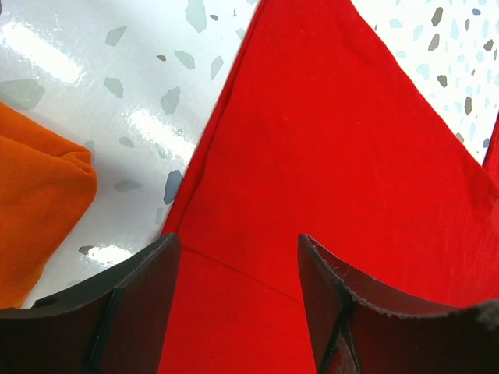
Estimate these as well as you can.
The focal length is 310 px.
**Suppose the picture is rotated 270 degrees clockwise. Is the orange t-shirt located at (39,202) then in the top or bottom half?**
Bottom

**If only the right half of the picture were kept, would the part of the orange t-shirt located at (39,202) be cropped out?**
Yes

